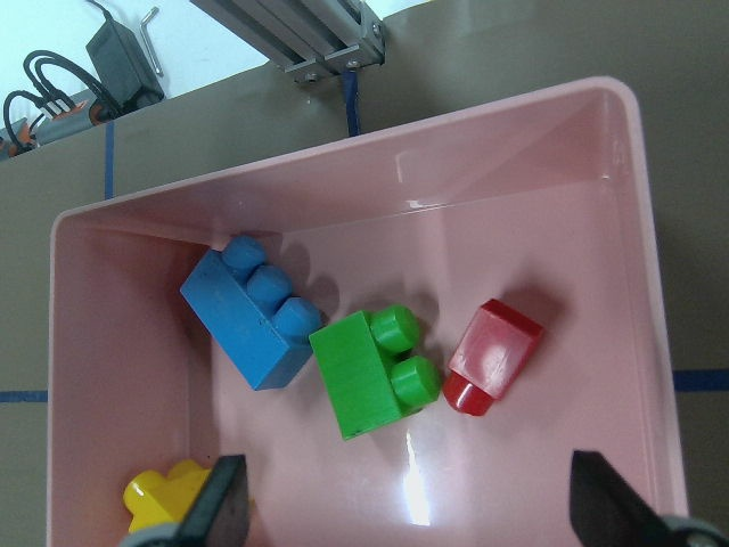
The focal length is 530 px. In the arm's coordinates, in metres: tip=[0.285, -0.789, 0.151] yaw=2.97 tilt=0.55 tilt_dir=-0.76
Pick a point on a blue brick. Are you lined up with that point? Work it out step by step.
Blue brick: at (239, 295)
Where the gripper would land: (512, 420)
Offset right in the image: about -0.159 m
Offset up in the image: about 0.078 m
Image right, in the arm's axes = (cos(yaw), sin(yaw)) = (cos(2.97), sin(2.97)) = (-0.985, 0.171)
Image up, in the arm's axes = (-sin(yaw), cos(yaw)) = (-0.171, -0.985)
Move = offset right * image right + offset up * image up = -0.159 * (-0.985, 0.171) + 0.078 * (-0.171, -0.985) = (0.143, -0.104) m
Goal = tip + move = (0.285, -0.789) + (0.143, -0.104) = (0.428, -0.893) m
Distance to move = sqrt(0.143^2 + (-0.104)^2) = 0.177 m
Lined up (within 0.02 m)? 0.177 >= 0.02, so no
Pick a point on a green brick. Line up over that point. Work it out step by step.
Green brick: at (378, 386)
Where the gripper would land: (512, 420)
Offset right in the image: about -0.062 m
Offset up in the image: about 0.020 m
Image right, in the arm's axes = (cos(yaw), sin(yaw)) = (cos(2.97), sin(2.97)) = (-0.985, 0.171)
Image up, in the arm's axes = (-sin(yaw), cos(yaw)) = (-0.171, -0.985)
Move = offset right * image right + offset up * image up = -0.062 * (-0.985, 0.171) + 0.020 * (-0.171, -0.985) = (0.058, -0.030) m
Goal = tip + move = (0.285, -0.789) + (0.058, -0.030) = (0.343, -0.819) m
Distance to move = sqrt(0.058^2 + (-0.030)^2) = 0.065 m
Already lined up (within 0.02 m)? 0.065 >= 0.02, so no
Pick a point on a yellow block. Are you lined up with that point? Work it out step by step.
Yellow block: at (157, 500)
Where the gripper would land: (512, 420)
Offset right in the image: about -0.204 m
Offset up in the image: about -0.046 m
Image right, in the arm's axes = (cos(yaw), sin(yaw)) = (cos(2.97), sin(2.97)) = (-0.985, 0.171)
Image up, in the arm's axes = (-sin(yaw), cos(yaw)) = (-0.171, -0.985)
Move = offset right * image right + offset up * image up = -0.204 * (-0.985, 0.171) + (-0.046) * (-0.171, -0.985) = (0.209, 0.010) m
Goal = tip + move = (0.285, -0.789) + (0.209, 0.010) = (0.494, -0.779) m
Distance to move = sqrt(0.209^2 + 0.010^2) = 0.209 m
Lined up (within 0.02 m)? 0.209 >= 0.02, so no
